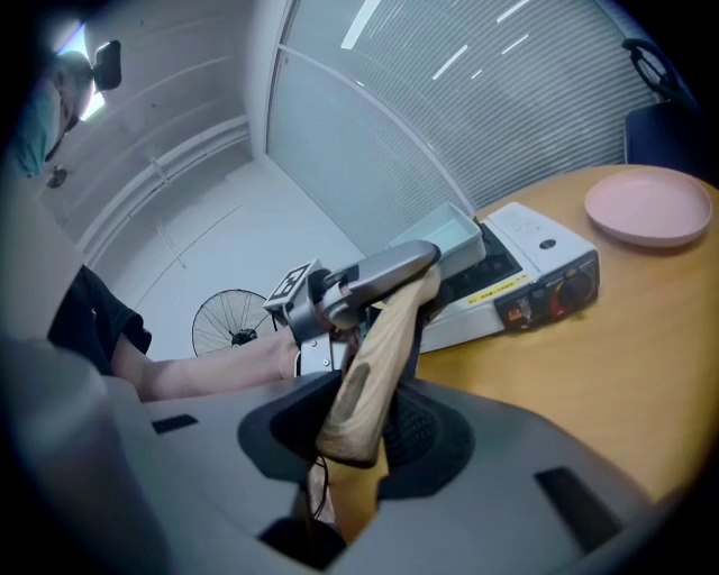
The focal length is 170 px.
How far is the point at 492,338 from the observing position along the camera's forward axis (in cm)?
20.6

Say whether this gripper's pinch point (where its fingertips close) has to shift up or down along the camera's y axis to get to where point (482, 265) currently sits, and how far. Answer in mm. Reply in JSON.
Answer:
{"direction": "up", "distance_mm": 83}

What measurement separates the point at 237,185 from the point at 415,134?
6.019 ft

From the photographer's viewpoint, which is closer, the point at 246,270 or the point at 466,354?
the point at 466,354

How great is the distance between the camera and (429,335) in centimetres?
24.4

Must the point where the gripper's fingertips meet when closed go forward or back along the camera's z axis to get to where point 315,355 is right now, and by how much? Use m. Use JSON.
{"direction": "forward", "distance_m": 0.040}

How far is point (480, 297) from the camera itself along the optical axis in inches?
7.39

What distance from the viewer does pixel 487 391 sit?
0.521ft

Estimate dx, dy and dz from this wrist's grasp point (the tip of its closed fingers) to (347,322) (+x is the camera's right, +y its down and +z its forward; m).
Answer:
(-0.005, -0.019, 0.047)

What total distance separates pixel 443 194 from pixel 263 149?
178.9cm

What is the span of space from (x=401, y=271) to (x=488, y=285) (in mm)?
148

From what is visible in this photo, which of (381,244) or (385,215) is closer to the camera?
(385,215)

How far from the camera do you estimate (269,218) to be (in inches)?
58.95

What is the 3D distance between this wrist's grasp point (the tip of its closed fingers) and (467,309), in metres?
0.169

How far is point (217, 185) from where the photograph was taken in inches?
54.64

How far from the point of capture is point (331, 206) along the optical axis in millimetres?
1464

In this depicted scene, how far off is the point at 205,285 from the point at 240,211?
808 mm

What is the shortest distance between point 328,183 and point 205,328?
1449 mm

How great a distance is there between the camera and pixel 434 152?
2.225 feet

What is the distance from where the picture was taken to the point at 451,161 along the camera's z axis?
66.3 centimetres

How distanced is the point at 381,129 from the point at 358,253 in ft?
3.608

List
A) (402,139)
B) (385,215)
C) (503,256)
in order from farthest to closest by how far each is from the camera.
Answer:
(385,215) → (402,139) → (503,256)

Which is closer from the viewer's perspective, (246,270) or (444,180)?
(444,180)

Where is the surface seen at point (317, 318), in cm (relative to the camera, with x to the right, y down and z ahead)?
(-3.8, 2.9, 14.7)

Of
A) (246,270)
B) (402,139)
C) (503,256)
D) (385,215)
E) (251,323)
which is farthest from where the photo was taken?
(246,270)

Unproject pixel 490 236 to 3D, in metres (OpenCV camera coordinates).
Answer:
(0.234, -0.089, 0.256)

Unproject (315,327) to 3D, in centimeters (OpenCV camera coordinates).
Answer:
(-4.1, 3.8, 15.0)
